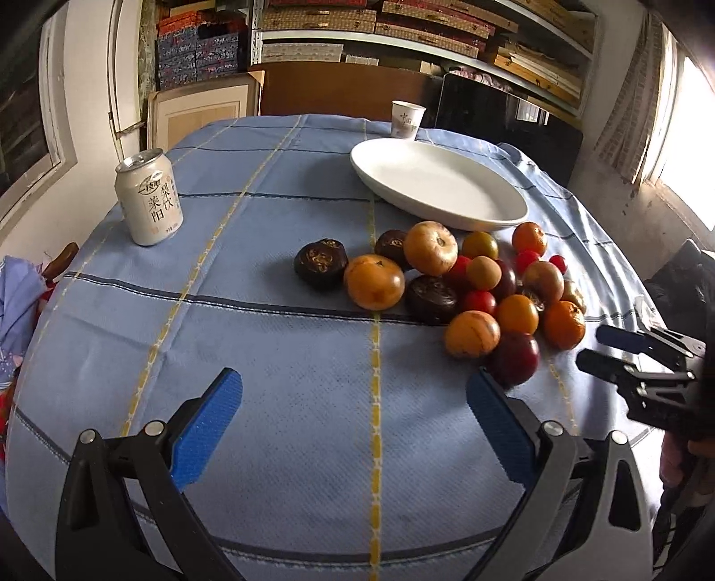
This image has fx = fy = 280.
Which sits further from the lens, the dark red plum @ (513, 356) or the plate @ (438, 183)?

plate

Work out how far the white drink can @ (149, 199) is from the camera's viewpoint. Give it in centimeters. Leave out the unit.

19.4

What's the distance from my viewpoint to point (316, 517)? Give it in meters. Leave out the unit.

0.104

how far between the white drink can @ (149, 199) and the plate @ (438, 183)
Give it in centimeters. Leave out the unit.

37.4

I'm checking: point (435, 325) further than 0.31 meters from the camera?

No.

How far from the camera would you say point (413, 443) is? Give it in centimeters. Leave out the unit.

13.9

